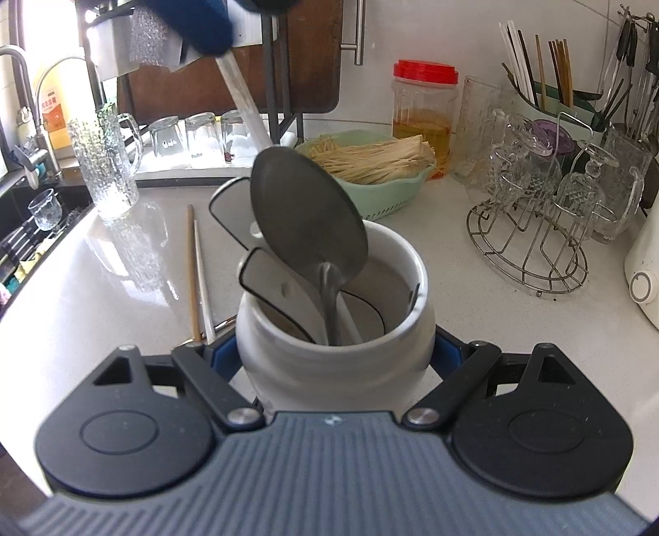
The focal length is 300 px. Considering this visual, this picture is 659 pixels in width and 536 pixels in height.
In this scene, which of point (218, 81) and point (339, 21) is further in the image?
point (218, 81)

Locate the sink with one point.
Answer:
(33, 222)

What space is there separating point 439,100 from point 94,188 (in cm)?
50.7

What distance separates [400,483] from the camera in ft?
0.13

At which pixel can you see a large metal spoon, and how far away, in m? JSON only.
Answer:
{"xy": [309, 222], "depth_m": 0.089}

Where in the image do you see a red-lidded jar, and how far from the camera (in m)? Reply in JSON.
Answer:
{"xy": [424, 111], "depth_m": 0.379}

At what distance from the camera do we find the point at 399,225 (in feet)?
1.14

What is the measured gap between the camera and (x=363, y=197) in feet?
0.97

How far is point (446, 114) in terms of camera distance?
380 mm

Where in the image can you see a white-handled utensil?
(243, 106)

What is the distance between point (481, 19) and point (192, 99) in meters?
0.48

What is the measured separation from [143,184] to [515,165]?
1.737ft

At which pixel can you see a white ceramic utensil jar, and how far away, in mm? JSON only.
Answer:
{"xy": [334, 355], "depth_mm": 82}

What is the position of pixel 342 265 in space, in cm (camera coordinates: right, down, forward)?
(0.3, 0.3, 9.6)

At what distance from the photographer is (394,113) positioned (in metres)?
0.41

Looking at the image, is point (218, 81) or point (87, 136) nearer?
point (87, 136)

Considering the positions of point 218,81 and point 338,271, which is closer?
point 338,271

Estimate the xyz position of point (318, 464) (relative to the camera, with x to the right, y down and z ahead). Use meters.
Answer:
(-0.003, 0.036, 0.043)

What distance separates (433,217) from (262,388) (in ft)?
1.04

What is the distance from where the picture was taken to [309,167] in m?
0.09

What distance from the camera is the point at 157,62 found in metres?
0.31

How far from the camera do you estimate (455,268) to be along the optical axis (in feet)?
0.97
